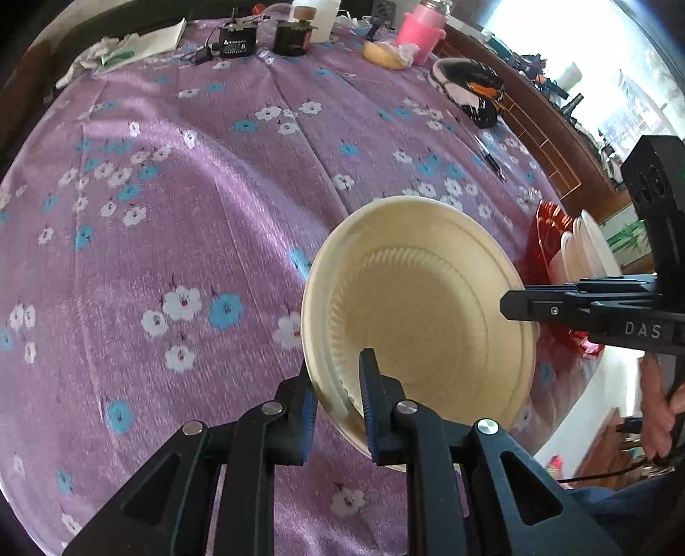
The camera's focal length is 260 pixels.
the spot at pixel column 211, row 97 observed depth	0.21 meters
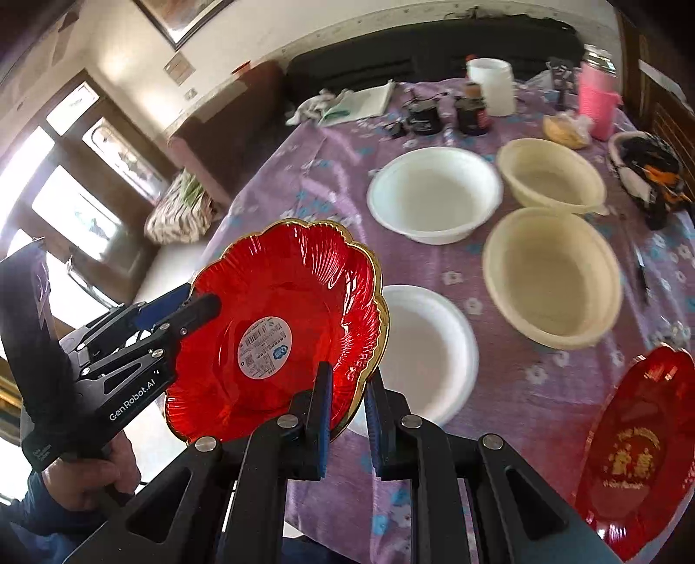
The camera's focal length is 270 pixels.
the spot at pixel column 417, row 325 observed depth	0.24 meters
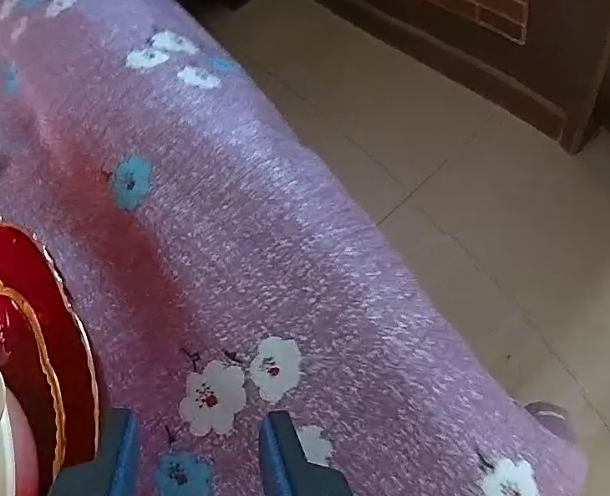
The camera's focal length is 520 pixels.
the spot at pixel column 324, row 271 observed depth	0.17 meters
